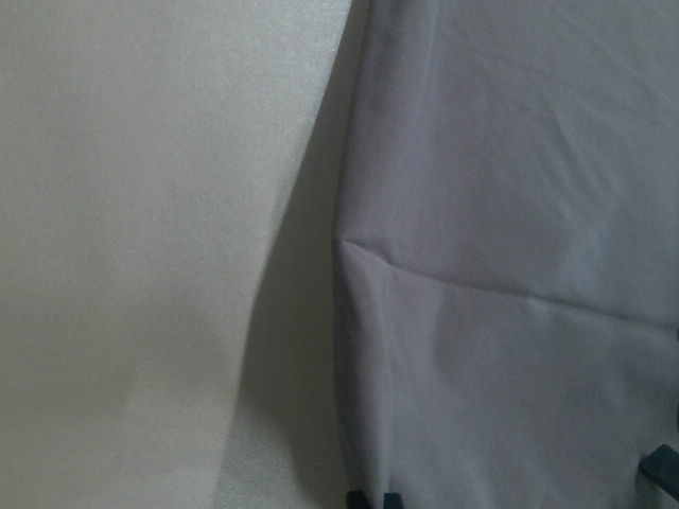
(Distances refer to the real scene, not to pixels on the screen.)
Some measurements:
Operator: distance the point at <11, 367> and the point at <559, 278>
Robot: 249 millimetres.
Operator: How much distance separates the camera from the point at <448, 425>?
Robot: 223 millimetres.
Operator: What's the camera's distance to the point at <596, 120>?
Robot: 293 millimetres.
